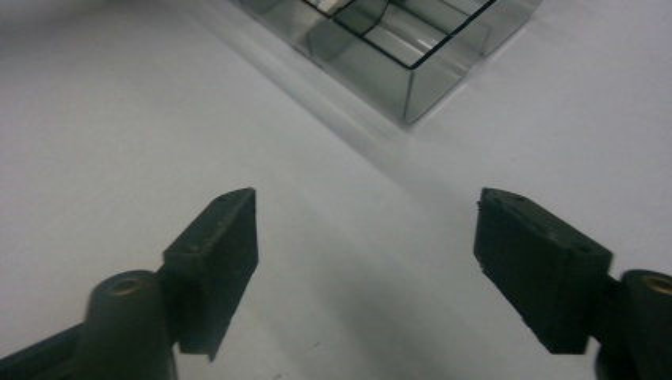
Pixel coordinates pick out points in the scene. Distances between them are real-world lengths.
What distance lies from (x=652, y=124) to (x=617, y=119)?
0.01 m

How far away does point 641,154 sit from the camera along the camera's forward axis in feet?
0.51

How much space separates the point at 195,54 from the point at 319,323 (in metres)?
0.16

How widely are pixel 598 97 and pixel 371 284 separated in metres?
0.15

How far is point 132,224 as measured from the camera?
6.16 inches

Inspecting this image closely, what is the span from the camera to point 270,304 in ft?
0.45

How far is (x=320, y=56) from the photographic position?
0.566 feet

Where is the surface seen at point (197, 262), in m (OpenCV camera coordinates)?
(-0.025, 0.013, 0.063)

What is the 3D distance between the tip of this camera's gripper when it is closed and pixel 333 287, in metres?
0.04

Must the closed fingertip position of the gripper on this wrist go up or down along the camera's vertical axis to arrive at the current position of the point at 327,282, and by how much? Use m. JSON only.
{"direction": "down", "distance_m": 0.032}

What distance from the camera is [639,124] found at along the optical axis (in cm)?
16.2

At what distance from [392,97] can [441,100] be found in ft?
0.12

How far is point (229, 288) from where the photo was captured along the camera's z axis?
0.247ft

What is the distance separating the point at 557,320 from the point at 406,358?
73mm

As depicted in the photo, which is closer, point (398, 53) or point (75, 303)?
point (75, 303)

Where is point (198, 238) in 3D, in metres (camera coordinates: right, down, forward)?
(-0.027, 0.010, 0.069)

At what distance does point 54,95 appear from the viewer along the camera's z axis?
0.630 ft

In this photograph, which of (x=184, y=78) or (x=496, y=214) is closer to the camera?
(x=496, y=214)

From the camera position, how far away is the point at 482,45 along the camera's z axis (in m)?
0.17

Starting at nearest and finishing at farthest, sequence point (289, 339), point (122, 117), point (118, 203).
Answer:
1. point (289, 339)
2. point (118, 203)
3. point (122, 117)

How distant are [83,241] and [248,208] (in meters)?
0.12

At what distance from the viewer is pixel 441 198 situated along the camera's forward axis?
0.501 ft

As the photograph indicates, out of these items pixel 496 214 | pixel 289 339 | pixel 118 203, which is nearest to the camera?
pixel 496 214

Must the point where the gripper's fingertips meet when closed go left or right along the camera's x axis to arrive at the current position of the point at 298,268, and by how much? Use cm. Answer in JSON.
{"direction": "left", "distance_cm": 2.4}

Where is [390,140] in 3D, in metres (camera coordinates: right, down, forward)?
(0.027, -0.024, 0.167)

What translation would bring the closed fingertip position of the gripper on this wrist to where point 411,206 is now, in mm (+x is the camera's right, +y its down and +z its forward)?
(25, 1, 40)

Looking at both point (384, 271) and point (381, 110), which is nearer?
point (384, 271)
